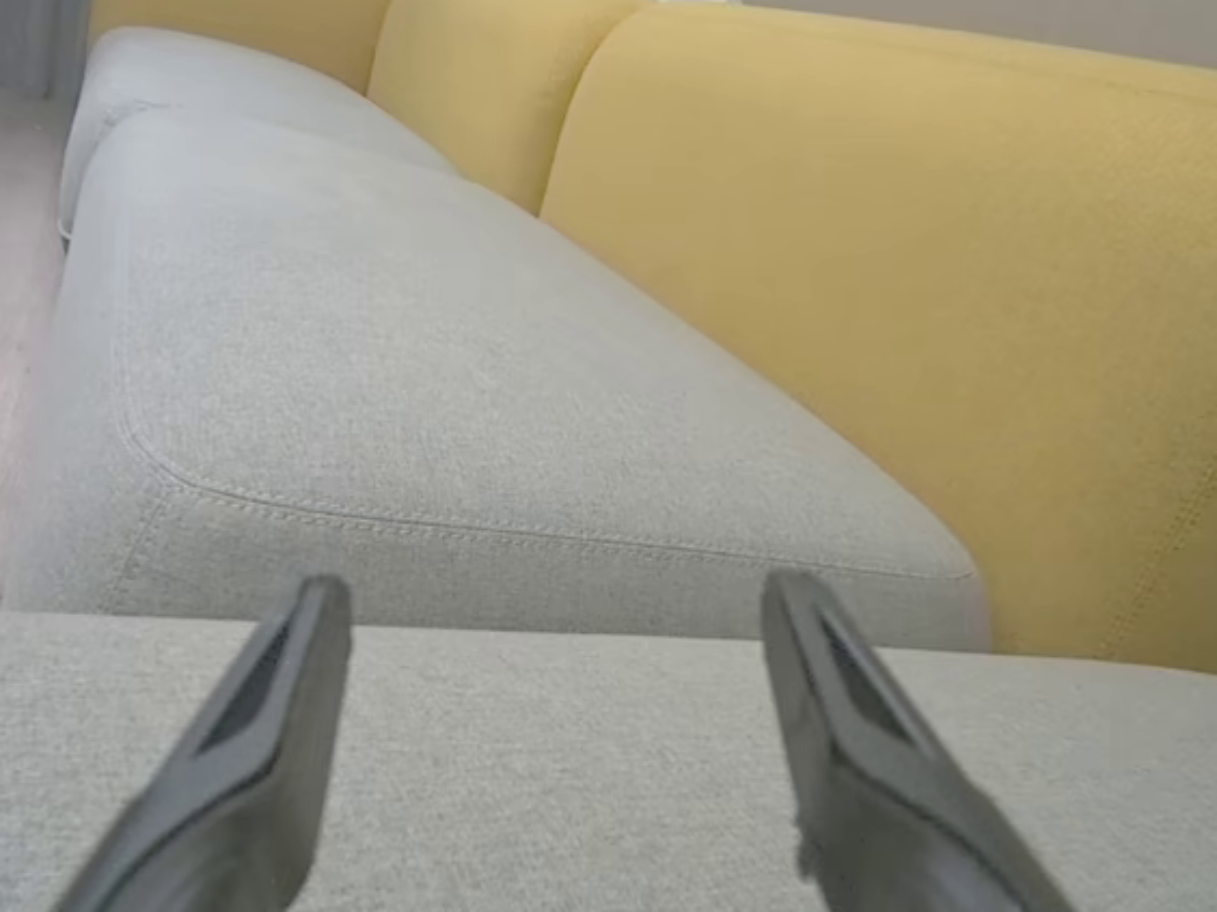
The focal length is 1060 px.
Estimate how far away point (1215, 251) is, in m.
0.631
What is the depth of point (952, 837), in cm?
7.2
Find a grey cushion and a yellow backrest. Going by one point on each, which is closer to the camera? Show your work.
Grey cushion: at (361, 393), depth ≈ 54.8 cm
Yellow backrest: at (1157, 296), depth ≈ 65.5 cm
Comparison: 54.8 < 65.5
Closer to the camera: grey cushion
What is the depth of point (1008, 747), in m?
0.362
